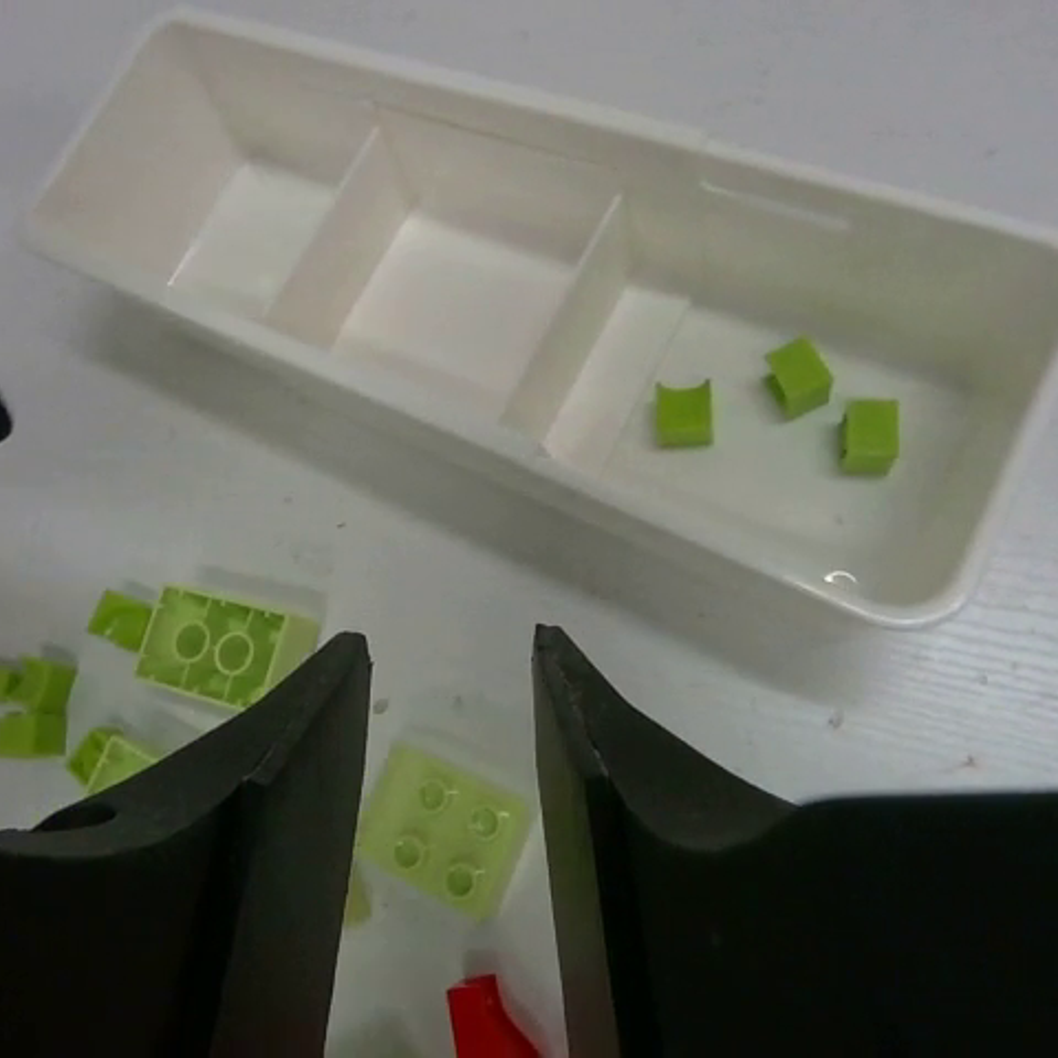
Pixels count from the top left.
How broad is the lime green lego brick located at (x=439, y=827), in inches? It measures about 1.7in.
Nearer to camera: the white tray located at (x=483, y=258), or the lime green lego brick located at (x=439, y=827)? The lime green lego brick sits closer.
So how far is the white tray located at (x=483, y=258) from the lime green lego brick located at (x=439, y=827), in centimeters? Roughly 18.4cm in a straight line.
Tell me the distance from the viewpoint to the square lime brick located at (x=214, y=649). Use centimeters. I'd estimate 26.5cm.
